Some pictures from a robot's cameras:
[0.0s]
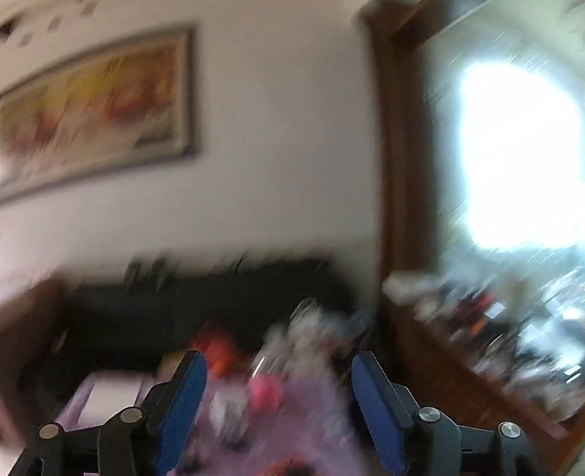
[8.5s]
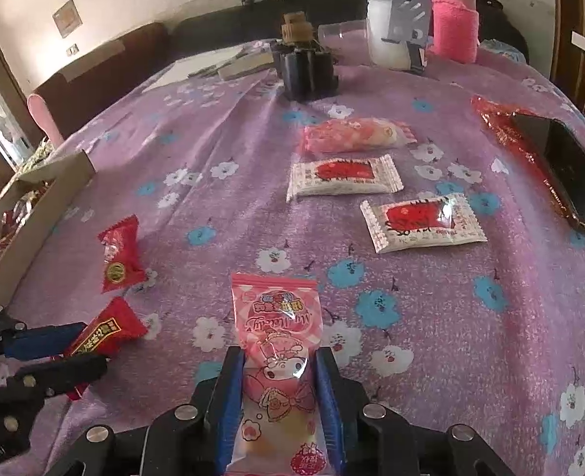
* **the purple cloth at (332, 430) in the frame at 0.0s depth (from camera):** 0.66 m
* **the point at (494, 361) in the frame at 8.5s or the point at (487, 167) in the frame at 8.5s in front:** The point at (494, 361) in the frame at 8.5s
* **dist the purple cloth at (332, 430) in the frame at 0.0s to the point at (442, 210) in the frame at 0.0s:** 1.32 m
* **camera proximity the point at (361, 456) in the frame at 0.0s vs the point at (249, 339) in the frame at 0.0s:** The point at (361, 456) in the frame at 0.0s
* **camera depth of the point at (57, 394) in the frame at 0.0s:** 1.10 m
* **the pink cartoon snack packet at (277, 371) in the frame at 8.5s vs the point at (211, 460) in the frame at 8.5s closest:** The point at (211, 460) in the frame at 8.5s
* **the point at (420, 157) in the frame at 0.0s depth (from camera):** 1.54 m
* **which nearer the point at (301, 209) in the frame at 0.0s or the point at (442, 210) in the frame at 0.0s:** The point at (442, 210) in the frame at 0.0s
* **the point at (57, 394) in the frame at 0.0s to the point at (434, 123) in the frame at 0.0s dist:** 2.63 m
